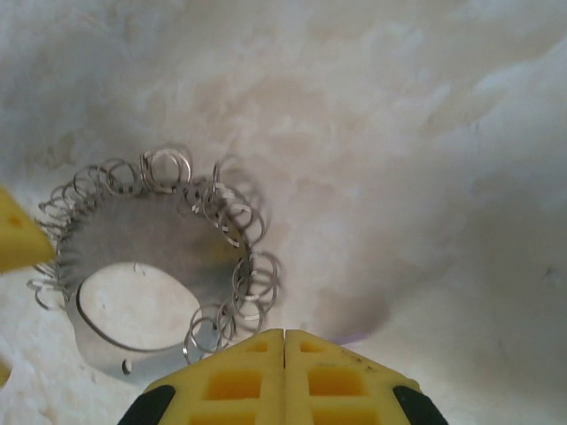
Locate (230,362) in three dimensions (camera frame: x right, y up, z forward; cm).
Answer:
(-1.1, -3.1, 7.2)

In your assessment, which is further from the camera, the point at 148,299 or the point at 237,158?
the point at 148,299

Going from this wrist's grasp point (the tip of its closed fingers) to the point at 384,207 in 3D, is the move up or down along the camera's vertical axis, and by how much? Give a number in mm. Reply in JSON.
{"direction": "up", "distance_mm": 39}

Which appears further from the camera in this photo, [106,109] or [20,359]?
[20,359]

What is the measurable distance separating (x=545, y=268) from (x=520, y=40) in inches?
3.14

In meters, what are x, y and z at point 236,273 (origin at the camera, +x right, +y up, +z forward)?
(-0.023, -0.028, 0.172)

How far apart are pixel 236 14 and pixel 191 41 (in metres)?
0.034

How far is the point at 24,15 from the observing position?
32.0 cm

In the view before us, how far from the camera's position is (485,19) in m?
0.128

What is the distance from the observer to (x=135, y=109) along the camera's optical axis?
0.743 ft

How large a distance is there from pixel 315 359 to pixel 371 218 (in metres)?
0.081

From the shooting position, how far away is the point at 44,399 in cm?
24.9

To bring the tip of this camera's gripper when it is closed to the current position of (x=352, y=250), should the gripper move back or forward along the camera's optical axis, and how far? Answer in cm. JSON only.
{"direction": "forward", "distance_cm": 5.2}

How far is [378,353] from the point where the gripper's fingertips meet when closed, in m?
0.059

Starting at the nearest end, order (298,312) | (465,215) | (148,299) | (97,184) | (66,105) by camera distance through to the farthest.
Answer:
(465,215)
(298,312)
(148,299)
(97,184)
(66,105)

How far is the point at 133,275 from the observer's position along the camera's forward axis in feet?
0.698

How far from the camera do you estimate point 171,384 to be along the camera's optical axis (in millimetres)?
64

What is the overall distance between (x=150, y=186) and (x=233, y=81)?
0.081 m

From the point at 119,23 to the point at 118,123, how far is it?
2.94 inches

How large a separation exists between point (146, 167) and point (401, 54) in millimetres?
156

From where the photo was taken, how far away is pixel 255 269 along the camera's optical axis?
168mm

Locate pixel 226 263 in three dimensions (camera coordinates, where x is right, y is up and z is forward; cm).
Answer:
(-2.9, -2.4, 17.7)

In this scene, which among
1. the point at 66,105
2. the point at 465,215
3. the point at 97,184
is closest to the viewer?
the point at 465,215

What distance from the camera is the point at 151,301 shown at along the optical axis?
203 mm

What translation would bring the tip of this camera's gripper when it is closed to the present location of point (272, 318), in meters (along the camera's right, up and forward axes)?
(-0.006, -0.012, 0.068)

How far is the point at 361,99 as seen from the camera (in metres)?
0.149

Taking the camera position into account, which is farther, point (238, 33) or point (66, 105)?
point (66, 105)
